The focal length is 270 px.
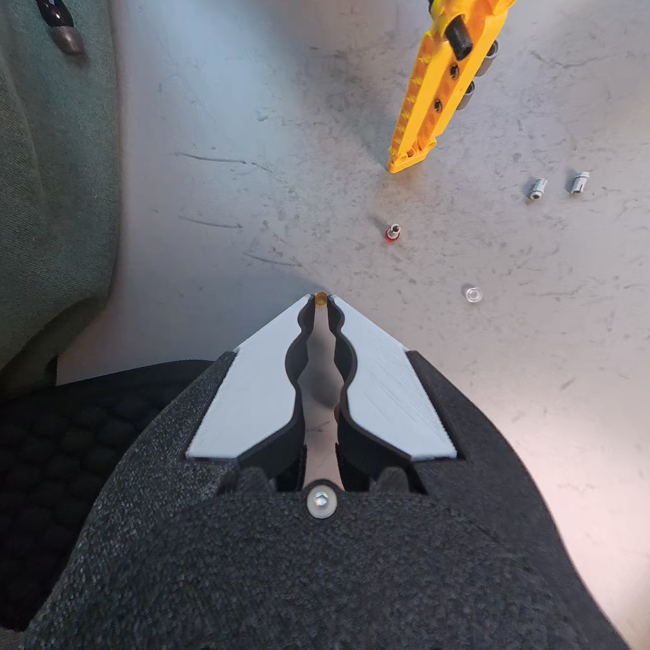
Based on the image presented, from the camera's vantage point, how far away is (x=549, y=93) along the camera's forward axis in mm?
150

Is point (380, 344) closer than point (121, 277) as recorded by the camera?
Yes

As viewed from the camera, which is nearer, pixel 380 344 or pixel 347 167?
pixel 380 344

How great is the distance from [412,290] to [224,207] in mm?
118

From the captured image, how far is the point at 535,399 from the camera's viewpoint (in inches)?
5.92

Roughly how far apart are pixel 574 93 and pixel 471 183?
2.86 inches

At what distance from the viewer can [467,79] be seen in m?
0.10

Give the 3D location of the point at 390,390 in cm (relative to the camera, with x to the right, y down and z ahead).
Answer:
(1.9, 1.9, 8.0)

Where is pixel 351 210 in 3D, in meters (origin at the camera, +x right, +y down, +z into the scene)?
(0.015, -0.065, 0.155)

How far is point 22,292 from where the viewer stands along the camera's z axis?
0.428 ft

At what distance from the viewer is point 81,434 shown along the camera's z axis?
0.14 m

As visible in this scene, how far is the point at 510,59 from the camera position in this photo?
151 mm

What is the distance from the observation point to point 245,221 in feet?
0.52

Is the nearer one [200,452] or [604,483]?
[200,452]

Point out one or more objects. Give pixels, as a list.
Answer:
- amber stud [320, 299]

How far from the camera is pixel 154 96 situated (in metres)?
0.16

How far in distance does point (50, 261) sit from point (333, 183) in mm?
150

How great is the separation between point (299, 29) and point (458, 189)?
129 millimetres
